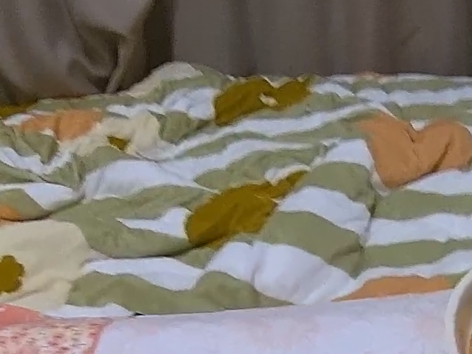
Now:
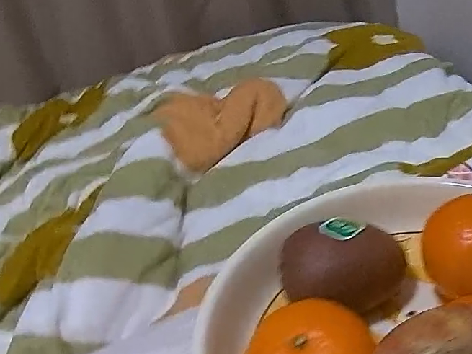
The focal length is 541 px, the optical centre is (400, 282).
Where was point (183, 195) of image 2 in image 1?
[373, 203]
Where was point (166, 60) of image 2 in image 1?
[367, 76]
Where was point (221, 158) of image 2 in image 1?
[411, 182]
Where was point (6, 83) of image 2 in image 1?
[210, 49]
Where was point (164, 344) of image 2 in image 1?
[402, 313]
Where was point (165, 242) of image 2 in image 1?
[356, 237]
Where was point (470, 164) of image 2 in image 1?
out of view
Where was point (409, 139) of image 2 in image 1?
out of view
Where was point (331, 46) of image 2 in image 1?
out of view
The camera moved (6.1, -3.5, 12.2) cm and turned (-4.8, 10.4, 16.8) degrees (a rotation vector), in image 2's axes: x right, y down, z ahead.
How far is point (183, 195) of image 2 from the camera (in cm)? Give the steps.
In image 1: (373, 203)
Lens distortion: too large to triangulate
Estimated depth ≈ 68.7 cm
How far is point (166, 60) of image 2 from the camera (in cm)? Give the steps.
In image 1: (367, 76)
Lens distortion: too large to triangulate
Estimated depth ≈ 105.9 cm
